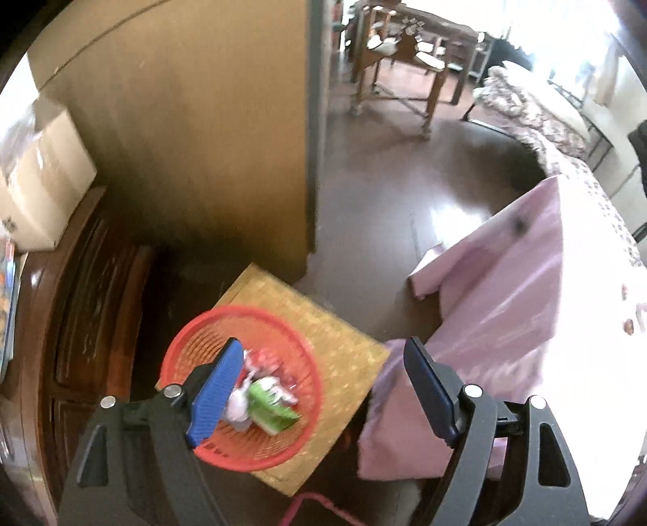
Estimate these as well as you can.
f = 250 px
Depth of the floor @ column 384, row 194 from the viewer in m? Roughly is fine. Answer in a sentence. I'd estimate 0.90 m.
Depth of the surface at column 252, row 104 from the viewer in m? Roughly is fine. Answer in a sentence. I'd estimate 0.28 m.
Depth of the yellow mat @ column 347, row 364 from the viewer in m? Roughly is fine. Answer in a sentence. I'd estimate 0.45 m.
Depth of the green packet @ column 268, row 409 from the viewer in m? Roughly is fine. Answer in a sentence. I'd estimate 0.32 m.
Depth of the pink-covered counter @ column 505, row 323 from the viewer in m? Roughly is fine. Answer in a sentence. I'd estimate 0.25 m.
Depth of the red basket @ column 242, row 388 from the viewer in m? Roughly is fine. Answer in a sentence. I'd estimate 0.34 m.
